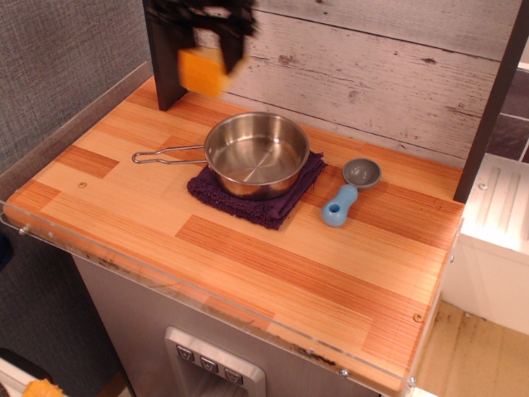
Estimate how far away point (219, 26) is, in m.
0.405
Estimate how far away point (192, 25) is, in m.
0.424
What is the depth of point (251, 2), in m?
0.388
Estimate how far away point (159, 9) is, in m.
0.433
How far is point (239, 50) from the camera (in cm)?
43.8
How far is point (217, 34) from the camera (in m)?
0.406
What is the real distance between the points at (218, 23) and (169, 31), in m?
0.047
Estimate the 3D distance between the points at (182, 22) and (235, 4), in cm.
6.1
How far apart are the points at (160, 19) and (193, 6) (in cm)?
4.0
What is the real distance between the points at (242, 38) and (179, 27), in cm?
5.5
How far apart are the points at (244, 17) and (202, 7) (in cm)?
3.6
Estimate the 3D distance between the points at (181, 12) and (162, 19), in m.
0.017
